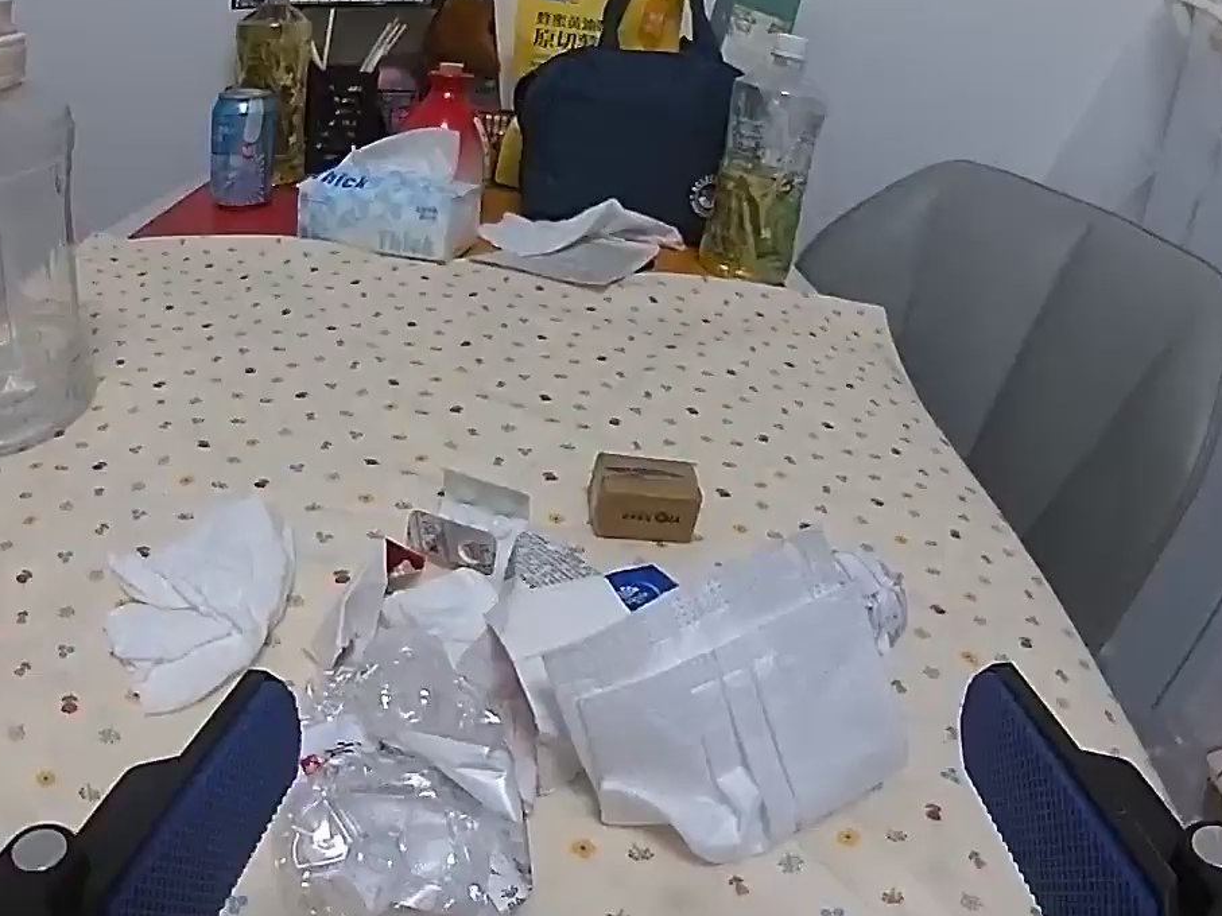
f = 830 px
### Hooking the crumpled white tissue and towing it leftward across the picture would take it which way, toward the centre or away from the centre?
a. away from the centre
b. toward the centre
a

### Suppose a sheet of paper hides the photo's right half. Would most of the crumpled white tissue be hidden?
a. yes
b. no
b

